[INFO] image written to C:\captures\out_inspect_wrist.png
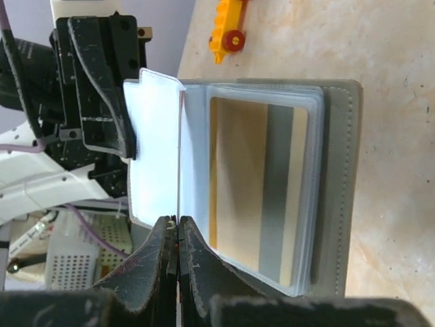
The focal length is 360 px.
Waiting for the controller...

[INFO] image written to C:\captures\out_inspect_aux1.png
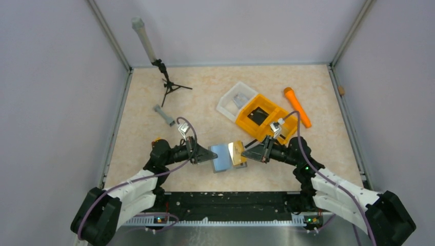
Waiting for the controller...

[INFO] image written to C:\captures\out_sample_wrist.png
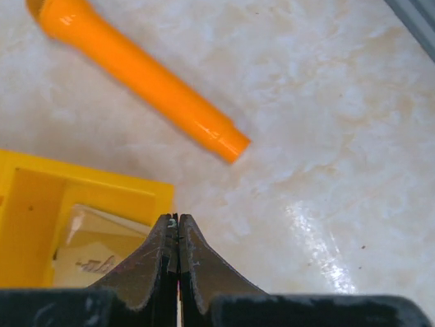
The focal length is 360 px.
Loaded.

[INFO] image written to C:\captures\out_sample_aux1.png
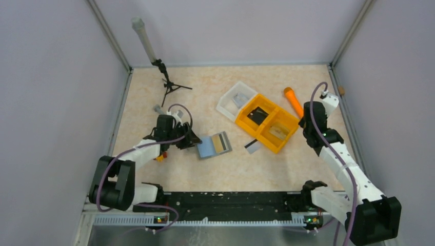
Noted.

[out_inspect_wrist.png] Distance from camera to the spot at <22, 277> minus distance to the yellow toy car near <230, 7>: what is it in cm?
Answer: 94.3 centimeters.
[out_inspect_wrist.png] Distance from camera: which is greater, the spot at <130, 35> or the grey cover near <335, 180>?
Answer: The spot at <130, 35>.
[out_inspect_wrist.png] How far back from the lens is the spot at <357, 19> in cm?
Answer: 29.2 centimeters.
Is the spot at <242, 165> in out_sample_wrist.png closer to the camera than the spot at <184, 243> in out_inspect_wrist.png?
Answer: No.
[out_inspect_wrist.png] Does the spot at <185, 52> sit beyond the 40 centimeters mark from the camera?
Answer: Yes.
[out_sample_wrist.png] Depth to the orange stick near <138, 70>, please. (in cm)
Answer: 28.7 centimeters.
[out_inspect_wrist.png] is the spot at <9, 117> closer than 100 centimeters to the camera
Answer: Yes.
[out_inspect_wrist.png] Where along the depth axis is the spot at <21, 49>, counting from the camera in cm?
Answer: 31.8 centimeters.
